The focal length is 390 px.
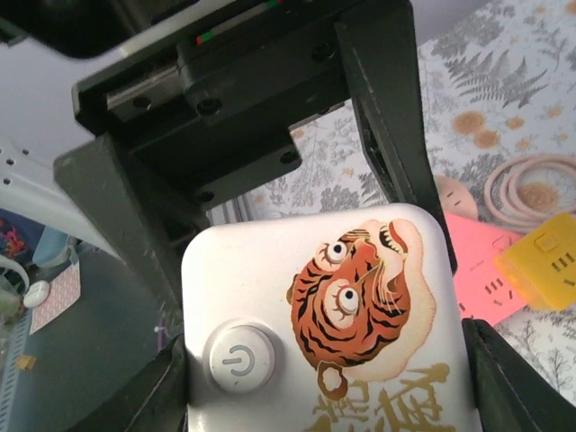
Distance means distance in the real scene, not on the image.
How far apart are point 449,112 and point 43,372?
2.490 ft

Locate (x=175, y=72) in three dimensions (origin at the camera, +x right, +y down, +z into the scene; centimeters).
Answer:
(-3.6, -4.6, 12.5)

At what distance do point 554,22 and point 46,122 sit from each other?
2.594ft

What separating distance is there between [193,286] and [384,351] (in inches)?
1.58

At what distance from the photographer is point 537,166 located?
1.427ft

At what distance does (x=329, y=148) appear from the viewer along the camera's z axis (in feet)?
2.021

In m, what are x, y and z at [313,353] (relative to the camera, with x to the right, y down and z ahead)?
(0.005, 0.026, 0.074)

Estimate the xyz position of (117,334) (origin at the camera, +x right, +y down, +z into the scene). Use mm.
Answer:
(-267, 186, 609)

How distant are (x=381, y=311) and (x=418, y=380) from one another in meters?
0.014

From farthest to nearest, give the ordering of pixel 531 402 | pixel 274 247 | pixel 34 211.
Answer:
pixel 34 211 > pixel 274 247 > pixel 531 402

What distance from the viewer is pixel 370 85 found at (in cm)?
10.5

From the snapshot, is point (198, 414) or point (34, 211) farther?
point (34, 211)

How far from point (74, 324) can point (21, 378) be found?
0.123 meters

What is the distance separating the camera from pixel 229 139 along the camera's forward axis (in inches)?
5.99

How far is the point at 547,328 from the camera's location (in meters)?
0.349

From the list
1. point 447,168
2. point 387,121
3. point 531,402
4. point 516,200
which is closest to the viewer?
point 531,402

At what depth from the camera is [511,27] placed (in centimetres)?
57.0

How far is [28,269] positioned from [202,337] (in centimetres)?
91.0

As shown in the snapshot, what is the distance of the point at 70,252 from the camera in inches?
30.25

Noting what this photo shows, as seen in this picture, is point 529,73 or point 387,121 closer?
point 387,121

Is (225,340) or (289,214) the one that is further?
(289,214)

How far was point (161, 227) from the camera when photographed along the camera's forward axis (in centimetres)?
12.2

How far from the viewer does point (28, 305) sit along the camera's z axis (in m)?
0.743
